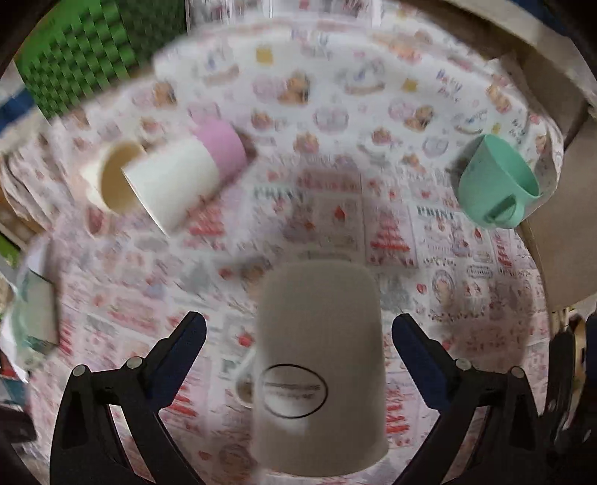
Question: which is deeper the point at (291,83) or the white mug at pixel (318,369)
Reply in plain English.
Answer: My answer is the point at (291,83).

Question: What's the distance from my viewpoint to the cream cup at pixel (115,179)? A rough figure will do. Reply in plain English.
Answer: Close to 177 mm.

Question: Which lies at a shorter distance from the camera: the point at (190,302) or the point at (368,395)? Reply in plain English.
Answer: Looks like the point at (368,395).

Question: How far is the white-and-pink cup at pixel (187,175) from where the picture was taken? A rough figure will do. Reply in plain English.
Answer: About 169 mm from the camera.

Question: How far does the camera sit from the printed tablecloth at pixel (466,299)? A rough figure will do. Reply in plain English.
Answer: The camera is 180 mm from the printed tablecloth at pixel (466,299).

